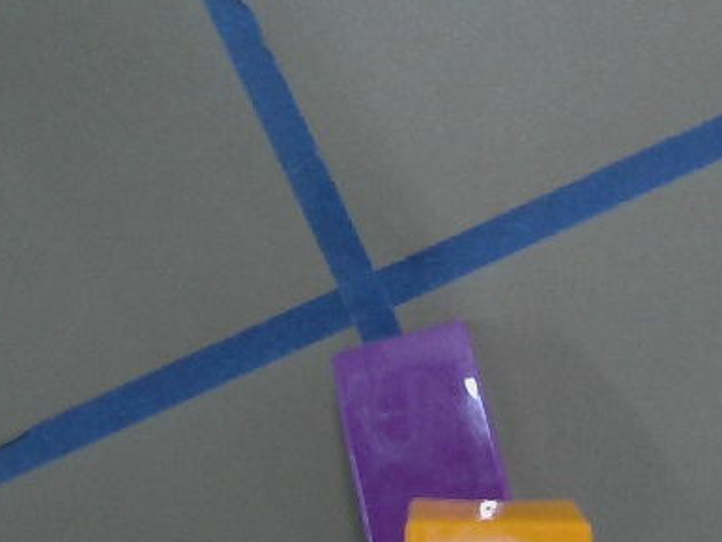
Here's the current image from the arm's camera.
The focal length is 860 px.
estimated 3D distance, the spot at (459, 128) to the spot at (476, 221)	23 millimetres.
depth reading for the spot at (459, 128)	211 millimetres.
the spot at (380, 511)/the spot at (193, 294) farther from lens	The spot at (193, 294).
camera-to-spot at (272, 221) distance	215 millimetres.
